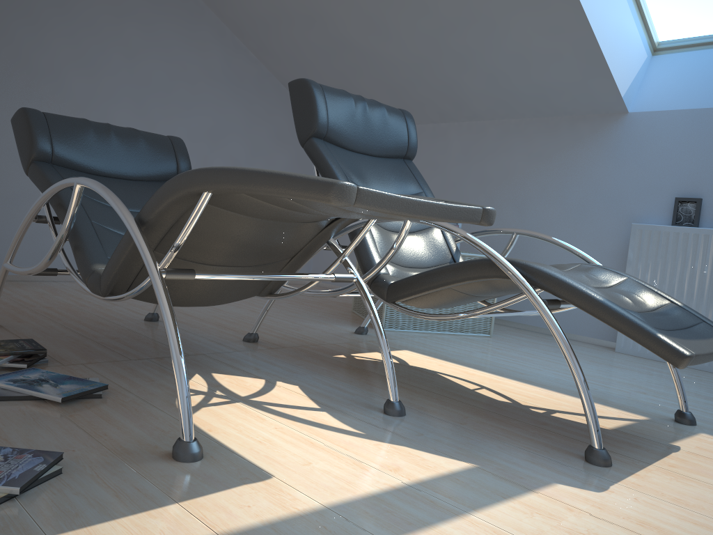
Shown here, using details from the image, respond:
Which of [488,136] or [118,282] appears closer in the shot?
[118,282]

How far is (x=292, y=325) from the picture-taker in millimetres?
3557

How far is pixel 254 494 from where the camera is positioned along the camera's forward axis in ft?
4.38

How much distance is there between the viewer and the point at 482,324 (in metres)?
3.88

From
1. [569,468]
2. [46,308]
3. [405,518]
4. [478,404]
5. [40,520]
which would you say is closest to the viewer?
[40,520]

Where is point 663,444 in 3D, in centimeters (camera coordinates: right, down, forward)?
(100, 58, 201)

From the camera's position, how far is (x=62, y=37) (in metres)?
4.21

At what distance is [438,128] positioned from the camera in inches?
197

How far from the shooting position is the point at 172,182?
1653mm

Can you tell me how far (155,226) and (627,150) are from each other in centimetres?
321

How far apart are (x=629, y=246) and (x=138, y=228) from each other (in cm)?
306

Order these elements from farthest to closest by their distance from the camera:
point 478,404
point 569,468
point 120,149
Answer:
point 120,149
point 478,404
point 569,468

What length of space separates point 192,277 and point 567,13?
9.09 feet

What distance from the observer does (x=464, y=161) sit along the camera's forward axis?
480 cm

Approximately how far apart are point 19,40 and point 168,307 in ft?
11.1

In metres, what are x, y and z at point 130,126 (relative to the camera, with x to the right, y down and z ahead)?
(-1.69, -1.05, 4.61)

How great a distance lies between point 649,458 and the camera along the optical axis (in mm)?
1854

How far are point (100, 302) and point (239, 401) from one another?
6.66 ft

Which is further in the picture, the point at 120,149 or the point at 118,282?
the point at 120,149

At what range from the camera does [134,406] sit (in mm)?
1840

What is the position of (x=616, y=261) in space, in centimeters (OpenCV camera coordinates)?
(166, -4, 395)

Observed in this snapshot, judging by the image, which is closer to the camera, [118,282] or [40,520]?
[40,520]

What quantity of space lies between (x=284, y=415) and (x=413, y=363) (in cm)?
108
